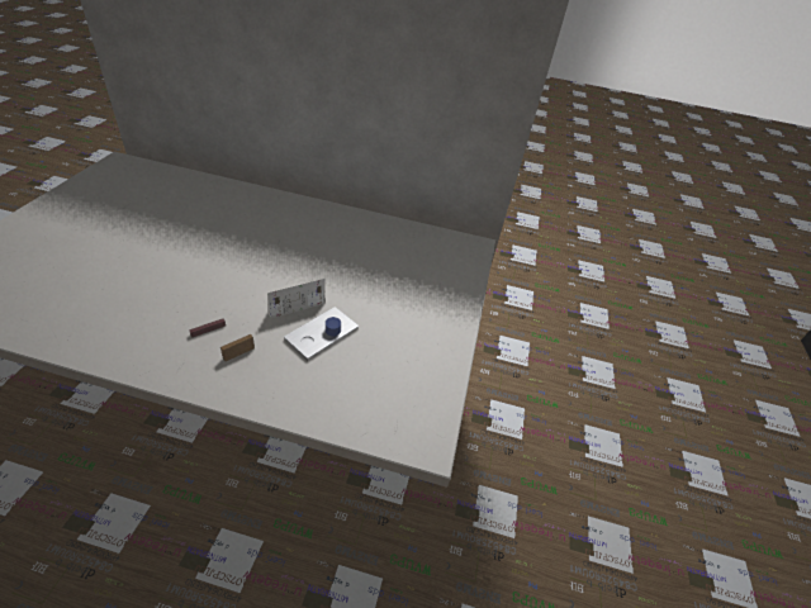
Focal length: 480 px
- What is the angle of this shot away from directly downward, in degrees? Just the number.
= 47
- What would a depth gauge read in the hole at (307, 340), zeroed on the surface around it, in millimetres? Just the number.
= 3
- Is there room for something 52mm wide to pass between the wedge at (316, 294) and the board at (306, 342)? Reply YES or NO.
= NO.
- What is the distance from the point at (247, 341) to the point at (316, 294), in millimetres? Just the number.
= 168
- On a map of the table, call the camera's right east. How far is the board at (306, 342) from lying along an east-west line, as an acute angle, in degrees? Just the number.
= 47
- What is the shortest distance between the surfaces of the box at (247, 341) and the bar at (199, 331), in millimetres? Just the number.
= 71
